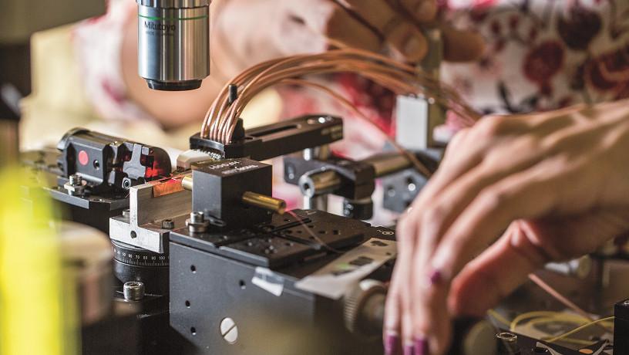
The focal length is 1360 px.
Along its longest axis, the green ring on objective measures three centimetres.
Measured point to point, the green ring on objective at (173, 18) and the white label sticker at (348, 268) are sixteen centimetres apart.
